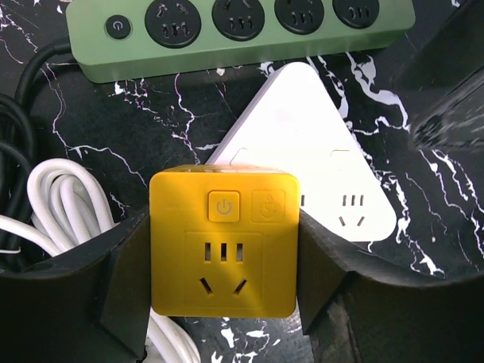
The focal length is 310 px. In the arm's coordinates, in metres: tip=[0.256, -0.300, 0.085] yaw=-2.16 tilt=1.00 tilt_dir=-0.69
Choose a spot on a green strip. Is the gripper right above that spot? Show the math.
Green strip: pixel (238, 22)
Where the gripper would land: (226, 215)
Offset right in the image ≈ 0.012 m
Offset up in the image ≈ 0.130 m
Image right, in the arm's axes = (cos(yaw), sin(yaw)) = (cos(-2.16), sin(-2.16)) = (-0.556, -0.831)
Image up, in the arm's axes = (-sin(yaw), cos(yaw)) = (0.831, -0.556)
Move = offset right · image right + offset up · image up = 0.012 · (-0.556, -0.831) + 0.130 · (0.831, -0.556) = (0.101, -0.082) m
Goal = tip + move = (0.256, -0.300) + (0.101, -0.082) = (0.357, -0.382) m
Distance to move = √(0.101² + (-0.082)²) = 0.130 m
Lined up (within 0.02 m)? 0.130 ≥ 0.02, so no
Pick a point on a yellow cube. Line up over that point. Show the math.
Yellow cube: pixel (223, 221)
Where the gripper would land: (226, 215)
Offset right in the image ≈ -0.006 m
Offset up in the image ≈ -0.003 m
Image right, in the arm's axes = (cos(yaw), sin(yaw)) = (cos(-2.16), sin(-2.16)) = (-0.556, -0.831)
Image up, in the arm's axes = (-sin(yaw), cos(yaw)) = (0.831, -0.556)
Move = offset right · image right + offset up · image up = -0.006 · (-0.556, -0.831) + (-0.003) · (0.831, -0.556) = (0.001, 0.007) m
Goal = tip + move = (0.256, -0.300) + (0.001, 0.007) = (0.257, -0.293) m
Distance to move = √(0.001² + 0.007²) = 0.007 m
Already lined up (within 0.02 m)? 0.007 < 0.02, so yes
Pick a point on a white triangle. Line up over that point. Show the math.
White triangle: pixel (329, 168)
Where the gripper would land: (226, 215)
Offset right in the image ≈ 0.072 m
Offset up in the image ≈ 0.031 m
Image right, in the arm's axes = (cos(yaw), sin(yaw)) = (cos(-2.16), sin(-2.16)) = (-0.556, -0.831)
Image up, in the arm's axes = (-sin(yaw), cos(yaw)) = (0.831, -0.556)
Move = offset right · image right + offset up · image up = 0.072 · (-0.556, -0.831) + 0.031 · (0.831, -0.556) = (-0.014, -0.077) m
Goal = tip + move = (0.256, -0.300) + (-0.014, -0.077) = (0.242, -0.377) m
Distance to move = √((-0.014)² + (-0.077)²) = 0.078 m
Already lined up (within 0.02 m)? 0.078 ≥ 0.02, so no
